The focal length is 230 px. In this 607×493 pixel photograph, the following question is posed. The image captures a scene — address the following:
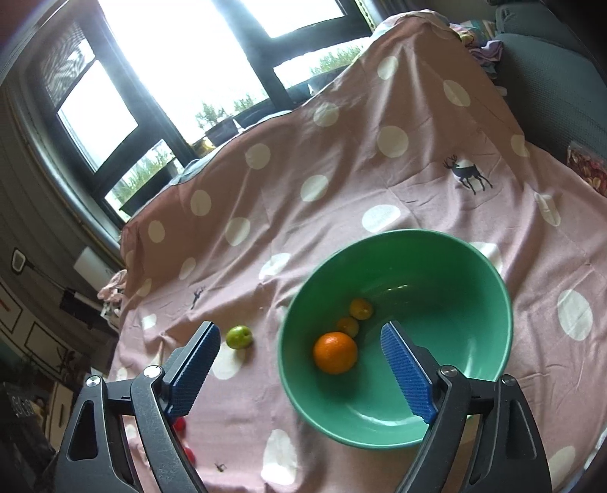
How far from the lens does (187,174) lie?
0.60 meters

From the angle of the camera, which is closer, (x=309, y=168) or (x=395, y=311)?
(x=395, y=311)

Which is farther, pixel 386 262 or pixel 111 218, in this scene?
pixel 111 218

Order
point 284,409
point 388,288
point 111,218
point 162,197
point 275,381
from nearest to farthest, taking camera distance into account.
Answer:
point 284,409 < point 275,381 < point 388,288 < point 162,197 < point 111,218

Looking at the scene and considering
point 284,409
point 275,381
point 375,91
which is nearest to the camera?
point 284,409

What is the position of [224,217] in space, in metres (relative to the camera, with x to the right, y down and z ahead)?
(-0.197, -0.107, 0.561)

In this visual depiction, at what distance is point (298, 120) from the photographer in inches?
20.21

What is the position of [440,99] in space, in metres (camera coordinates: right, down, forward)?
(0.275, -0.320, 0.324)

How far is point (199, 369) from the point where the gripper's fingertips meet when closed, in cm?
6.4

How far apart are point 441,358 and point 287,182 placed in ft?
1.51

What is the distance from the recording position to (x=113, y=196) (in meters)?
1.09

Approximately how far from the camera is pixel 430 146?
1.209 ft

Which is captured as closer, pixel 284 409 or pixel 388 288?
pixel 284 409

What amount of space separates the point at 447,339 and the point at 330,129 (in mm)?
483

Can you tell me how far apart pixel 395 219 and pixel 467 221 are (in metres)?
0.12

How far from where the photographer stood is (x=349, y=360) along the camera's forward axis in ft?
0.71

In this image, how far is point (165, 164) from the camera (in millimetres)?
1089

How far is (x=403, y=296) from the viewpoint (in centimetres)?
25.2

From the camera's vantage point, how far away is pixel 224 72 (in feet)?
2.87

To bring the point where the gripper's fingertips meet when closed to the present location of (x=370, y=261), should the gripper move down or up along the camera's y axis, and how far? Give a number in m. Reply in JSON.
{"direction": "up", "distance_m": 0.035}

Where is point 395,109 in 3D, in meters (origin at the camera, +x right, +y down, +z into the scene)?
(0.195, -0.318, 0.389)

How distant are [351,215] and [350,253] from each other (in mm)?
178

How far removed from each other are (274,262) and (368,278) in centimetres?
20.9

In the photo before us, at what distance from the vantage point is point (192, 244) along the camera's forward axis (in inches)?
23.86

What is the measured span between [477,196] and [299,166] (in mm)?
383

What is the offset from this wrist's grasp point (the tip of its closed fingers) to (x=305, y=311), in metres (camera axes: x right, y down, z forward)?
(0.002, 0.017, 0.112)

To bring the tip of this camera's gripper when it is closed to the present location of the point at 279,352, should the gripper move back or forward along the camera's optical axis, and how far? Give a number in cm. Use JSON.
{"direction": "forward", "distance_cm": 7.0}
